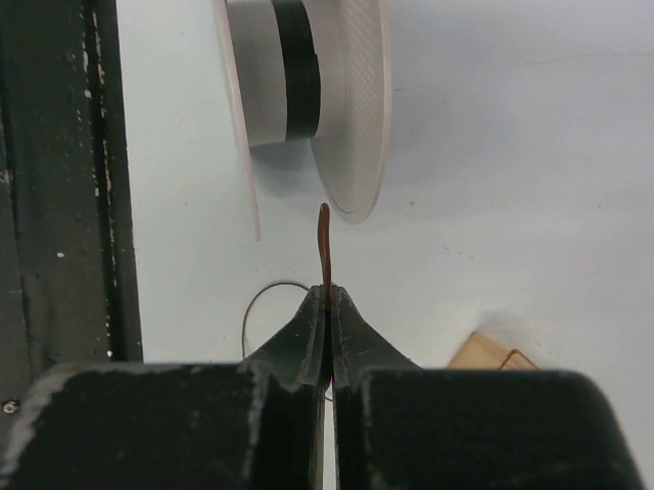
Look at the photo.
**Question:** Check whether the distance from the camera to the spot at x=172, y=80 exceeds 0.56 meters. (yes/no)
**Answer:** No.

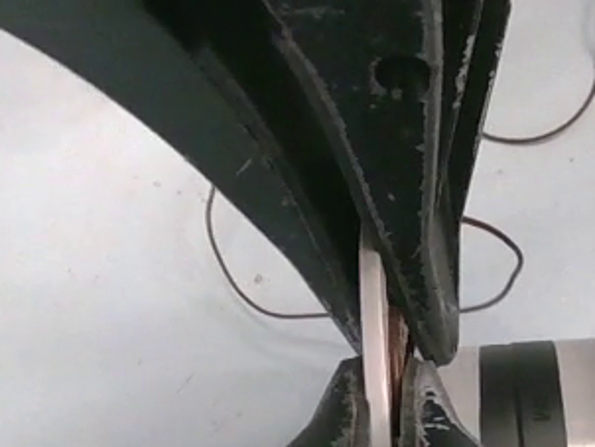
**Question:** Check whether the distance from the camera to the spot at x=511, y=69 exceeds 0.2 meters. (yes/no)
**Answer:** Yes.

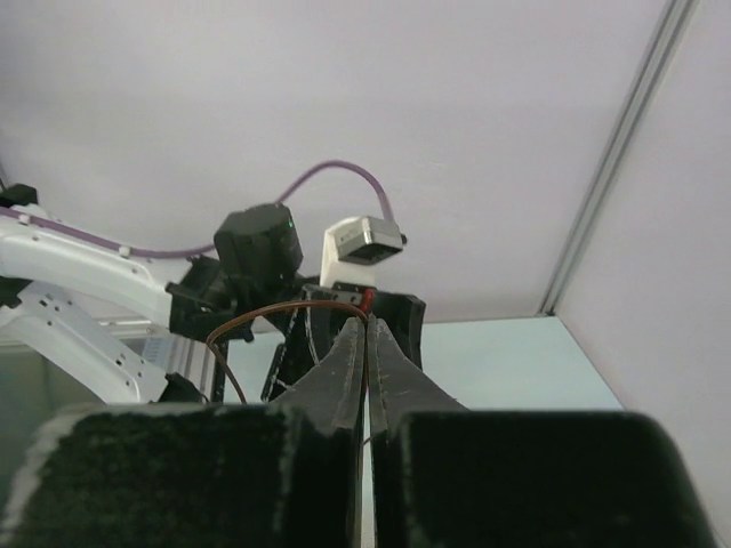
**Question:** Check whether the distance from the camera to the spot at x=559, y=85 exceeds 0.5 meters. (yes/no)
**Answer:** Yes.

